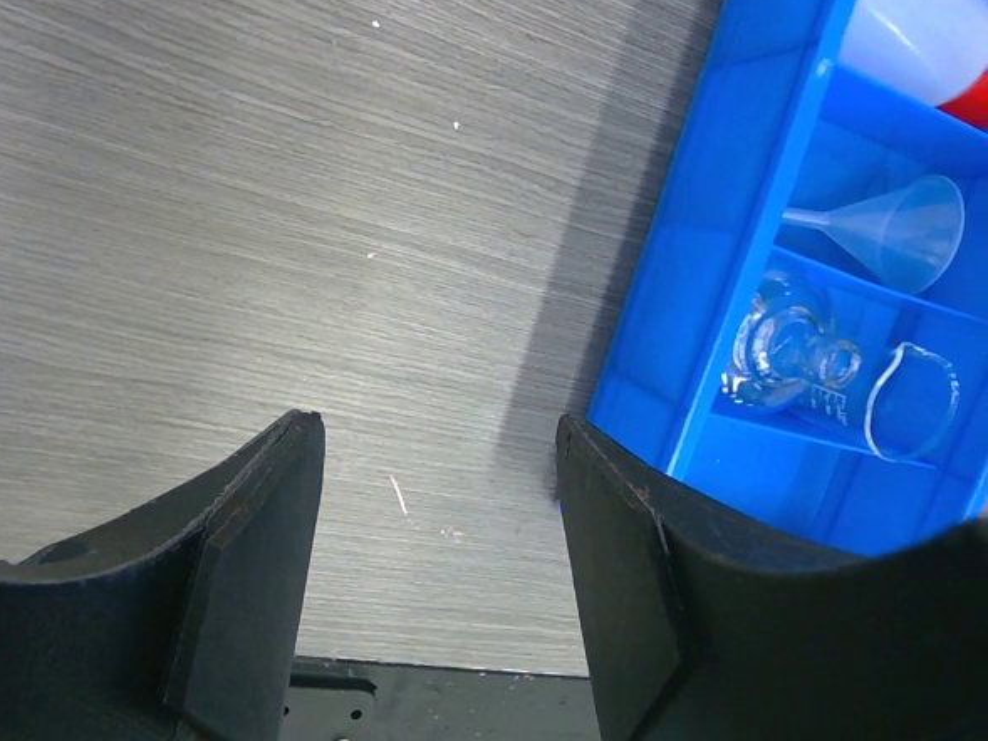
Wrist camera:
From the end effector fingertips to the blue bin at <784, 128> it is 204 mm.
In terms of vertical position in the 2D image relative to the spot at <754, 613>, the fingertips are further up.
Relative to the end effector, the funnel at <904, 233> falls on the right.
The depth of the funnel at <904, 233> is 337 mm.
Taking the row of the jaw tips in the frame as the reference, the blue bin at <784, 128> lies above it.
